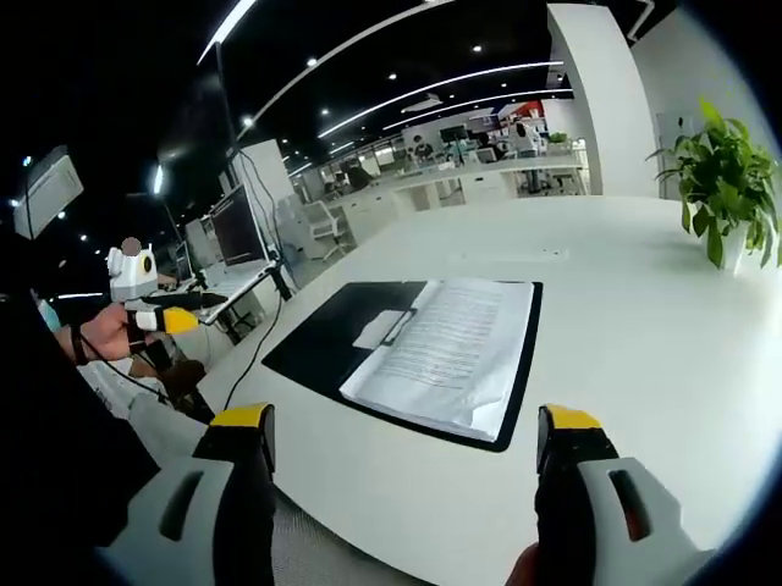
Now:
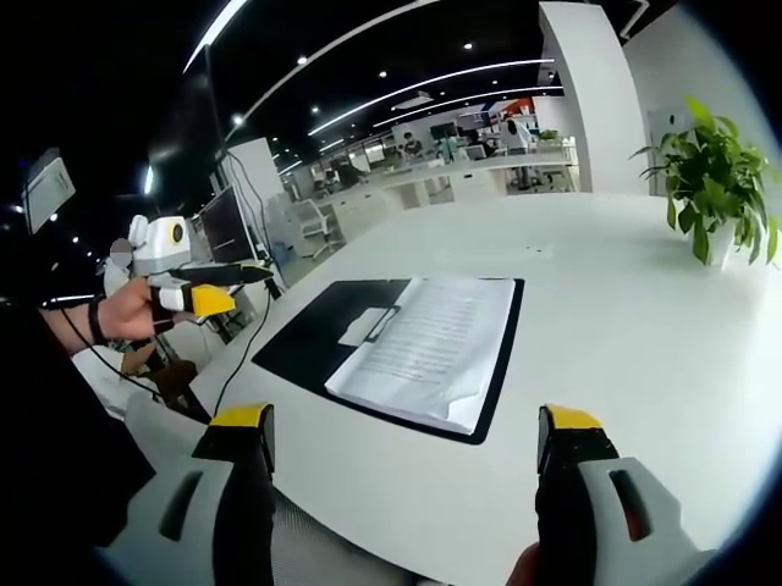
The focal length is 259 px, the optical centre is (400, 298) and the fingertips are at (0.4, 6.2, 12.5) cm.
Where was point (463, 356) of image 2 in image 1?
[485, 360]
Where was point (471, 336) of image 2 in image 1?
[492, 340]
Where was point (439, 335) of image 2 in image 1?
[458, 338]
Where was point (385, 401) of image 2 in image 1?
[404, 406]
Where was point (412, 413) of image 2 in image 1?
[433, 419]
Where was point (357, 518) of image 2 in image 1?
[369, 524]
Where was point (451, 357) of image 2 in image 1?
[472, 361]
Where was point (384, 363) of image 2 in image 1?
[401, 367]
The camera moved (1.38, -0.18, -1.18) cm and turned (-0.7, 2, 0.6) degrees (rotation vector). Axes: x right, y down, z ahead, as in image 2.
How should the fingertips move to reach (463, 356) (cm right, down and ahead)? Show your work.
In image 1: (485, 360)
Lens distortion: too large to triangulate
Depth by eye ≈ 32.1 cm
Right of the camera ≈ 8.1 cm
Down from the camera ≈ 7.4 cm
From the fingertips = (right, down, depth) − fingertips = (8.1, 7.4, 32.1) − (0.4, 6.2, 12.5) = (7.7, 1.2, 19.6) cm
Would closing now pinch that exact spot? no
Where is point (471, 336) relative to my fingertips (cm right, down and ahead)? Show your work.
In image 1: (492, 340)
Lens distortion: too large to triangulate
Depth by eye ≈ 35.2 cm
Right of the camera ≈ 9.9 cm
Down from the camera ≈ 5.3 cm
From the fingertips = (right, down, depth) − fingertips = (9.9, 5.3, 35.2) − (0.4, 6.2, 12.5) = (9.5, -0.9, 22.7) cm
Would closing now pinch that exact spot? no
